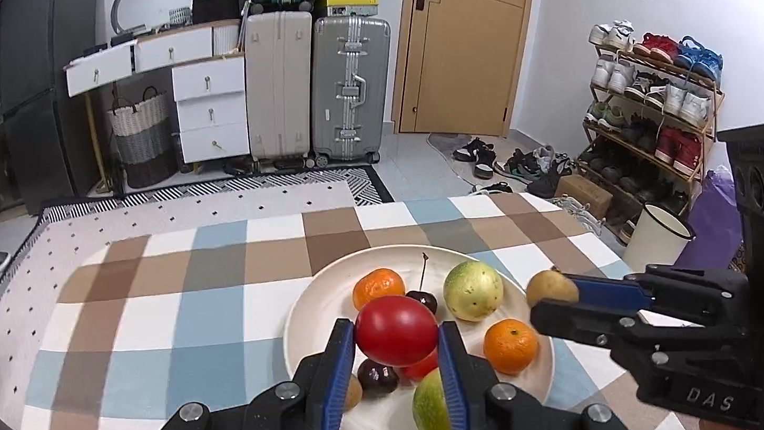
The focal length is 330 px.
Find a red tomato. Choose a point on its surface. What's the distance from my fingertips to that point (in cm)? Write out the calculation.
Where the fingertips would meet: pixel (395, 331), depth ≈ 13.1 cm
Red tomato: pixel (397, 332), depth ≈ 11.8 cm
Forward = object depth − fingertip depth = 11.8 − 13.1 = -1.3 cm
Right of the fingertips ≈ 0.1 cm
Down from the fingertips ≈ -0.3 cm
Straight-line distance = √(forward² + right² + down²) = √((-1.3)² + 0.1² + (-0.3)²) = 1.3 cm
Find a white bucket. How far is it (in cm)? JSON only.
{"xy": [660, 237], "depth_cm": 105.2}
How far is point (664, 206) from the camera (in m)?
1.235
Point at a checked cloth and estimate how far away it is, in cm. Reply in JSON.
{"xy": [159, 323], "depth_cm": 26.6}
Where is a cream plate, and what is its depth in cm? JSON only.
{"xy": [379, 427], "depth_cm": 22.1}
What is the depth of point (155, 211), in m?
1.307
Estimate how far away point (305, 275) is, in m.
0.352
